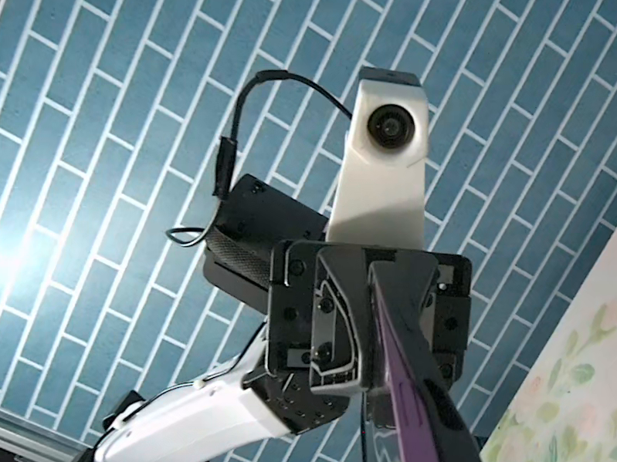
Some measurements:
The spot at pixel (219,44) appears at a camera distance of 75.0 cm.
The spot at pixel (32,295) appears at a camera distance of 85.5 cm.
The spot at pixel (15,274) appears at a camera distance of 85.2 cm.
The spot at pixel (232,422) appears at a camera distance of 37.7 cm.
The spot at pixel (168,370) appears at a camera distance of 85.2 cm.
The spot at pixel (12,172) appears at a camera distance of 82.0 cm.
